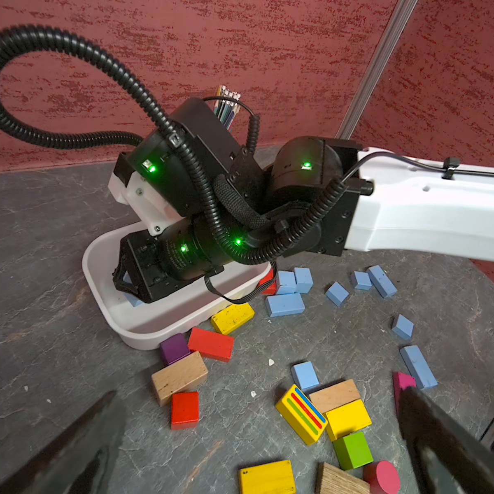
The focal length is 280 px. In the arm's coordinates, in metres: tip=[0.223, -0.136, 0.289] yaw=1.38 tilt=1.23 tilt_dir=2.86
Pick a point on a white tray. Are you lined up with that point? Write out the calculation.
White tray: at (148, 323)
Going straight down, the gripper lands at: (194, 482)
Error right in the picture: about -0.089 m
Error up in the picture: about 0.160 m
Picture right, in the arm's axes = (cos(yaw), sin(yaw)) = (cos(1.38), sin(1.38)) = (0.190, 0.982)
Picture up, in the arm's axes = (-sin(yaw), cos(yaw)) = (-0.982, 0.190)
Move = error right * picture right + error up * picture up = -0.089 * (0.190, 0.982) + 0.160 * (-0.982, 0.190) = (-0.174, -0.057) m
Goal = tip + move = (0.223, -0.136) + (-0.174, -0.057) = (0.049, -0.193) m
Length of the move = sqrt((-0.174)^2 + (-0.057)^2) = 0.183 m
Lined up (within 0.02 m)? 0.183 >= 0.02, so no
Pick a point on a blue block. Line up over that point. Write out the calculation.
Blue block: at (420, 371)
Going straight down, the gripper lands at: (194, 482)
Error right in the picture: about 0.329 m
Error up in the picture: about 0.133 m
Picture right, in the arm's axes = (cos(yaw), sin(yaw)) = (cos(1.38), sin(1.38)) = (0.190, 0.982)
Picture up, in the arm's axes = (-sin(yaw), cos(yaw)) = (-0.982, 0.190)
Move = error right * picture right + error up * picture up = 0.329 * (0.190, 0.982) + 0.133 * (-0.982, 0.190) = (-0.068, 0.348) m
Goal = tip + move = (0.223, -0.136) + (-0.068, 0.348) = (0.155, 0.212) m
Length of the move = sqrt((-0.068)^2 + 0.348^2) = 0.355 m
Lined up before the move (within 0.02 m)? 0.355 >= 0.02, so no
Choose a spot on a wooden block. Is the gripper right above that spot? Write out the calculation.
Wooden block: at (178, 378)
Going straight down, the gripper lands at: (194, 482)
Error right in the picture: about -0.035 m
Error up in the picture: about 0.088 m
Picture right, in the arm's axes = (cos(yaw), sin(yaw)) = (cos(1.38), sin(1.38)) = (0.190, 0.982)
Picture up, in the arm's axes = (-sin(yaw), cos(yaw)) = (-0.982, 0.190)
Move = error right * picture right + error up * picture up = -0.035 * (0.190, 0.982) + 0.088 * (-0.982, 0.190) = (-0.093, -0.018) m
Goal = tip + move = (0.223, -0.136) + (-0.093, -0.018) = (0.130, -0.154) m
Length of the move = sqrt((-0.093)^2 + (-0.018)^2) = 0.095 m
Lined up (within 0.02 m)? 0.095 >= 0.02, so no
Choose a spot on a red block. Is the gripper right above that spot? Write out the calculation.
Red block: at (211, 343)
Going straight down, the gripper lands at: (194, 482)
Error right in the picture: about 0.000 m
Error up in the picture: about 0.137 m
Picture right, in the arm's axes = (cos(yaw), sin(yaw)) = (cos(1.38), sin(1.38)) = (0.190, 0.982)
Picture up, in the arm's axes = (-sin(yaw), cos(yaw)) = (-0.982, 0.190)
Move = error right * picture right + error up * picture up = 0.000 * (0.190, 0.982) + 0.137 * (-0.982, 0.190) = (-0.135, 0.026) m
Goal = tip + move = (0.223, -0.136) + (-0.135, 0.026) = (0.088, -0.110) m
Length of the move = sqrt((-0.135)^2 + 0.026^2) = 0.137 m
Lined up (within 0.02 m)? 0.137 >= 0.02, so no
